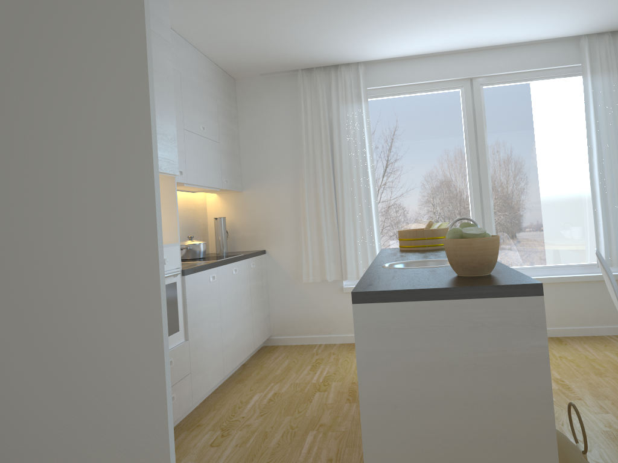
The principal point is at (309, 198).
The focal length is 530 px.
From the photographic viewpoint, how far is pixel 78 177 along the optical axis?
3.19 feet

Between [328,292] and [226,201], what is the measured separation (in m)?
1.37

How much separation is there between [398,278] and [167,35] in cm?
227

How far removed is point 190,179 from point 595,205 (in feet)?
11.7

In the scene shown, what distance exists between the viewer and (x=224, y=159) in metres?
4.93

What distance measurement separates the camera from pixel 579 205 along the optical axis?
4.94 meters

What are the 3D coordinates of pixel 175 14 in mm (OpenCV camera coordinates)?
(-929, -1280, 3730)

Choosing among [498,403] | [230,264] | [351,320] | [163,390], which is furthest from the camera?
[351,320]

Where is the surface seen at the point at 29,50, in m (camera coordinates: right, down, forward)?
(-0.52, -0.28, 1.00)

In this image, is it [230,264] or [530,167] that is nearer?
[230,264]

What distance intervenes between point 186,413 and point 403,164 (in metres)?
3.02

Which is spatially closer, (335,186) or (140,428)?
(140,428)

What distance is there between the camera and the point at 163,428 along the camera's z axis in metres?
0.93

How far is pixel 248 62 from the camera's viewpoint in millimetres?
4922

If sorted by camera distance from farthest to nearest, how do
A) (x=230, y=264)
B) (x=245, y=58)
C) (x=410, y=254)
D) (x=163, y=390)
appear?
(x=245, y=58), (x=230, y=264), (x=410, y=254), (x=163, y=390)

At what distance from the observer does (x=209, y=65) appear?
4738 mm

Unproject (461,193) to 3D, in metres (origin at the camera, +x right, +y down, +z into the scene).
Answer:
(1.47, -0.04, 5.12)

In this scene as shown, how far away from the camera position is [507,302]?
1683mm

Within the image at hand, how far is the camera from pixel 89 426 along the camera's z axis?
0.95 metres

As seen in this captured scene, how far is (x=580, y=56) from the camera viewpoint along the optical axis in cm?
486

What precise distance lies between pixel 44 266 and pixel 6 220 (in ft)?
0.38

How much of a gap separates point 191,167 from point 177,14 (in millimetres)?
1118
